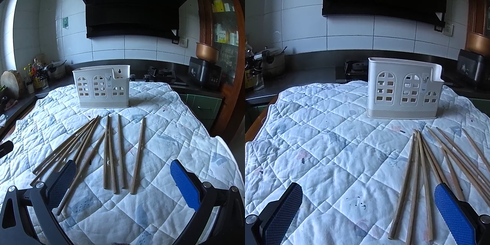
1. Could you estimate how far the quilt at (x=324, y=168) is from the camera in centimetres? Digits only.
26
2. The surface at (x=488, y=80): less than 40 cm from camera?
nope
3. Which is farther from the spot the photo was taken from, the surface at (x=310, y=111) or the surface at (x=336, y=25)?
surface at (x=336, y=25)
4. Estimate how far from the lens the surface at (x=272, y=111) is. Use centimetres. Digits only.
43
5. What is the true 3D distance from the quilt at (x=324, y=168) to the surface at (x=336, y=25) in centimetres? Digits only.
108
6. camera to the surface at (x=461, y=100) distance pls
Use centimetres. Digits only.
57
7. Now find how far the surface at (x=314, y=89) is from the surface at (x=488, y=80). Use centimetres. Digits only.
108
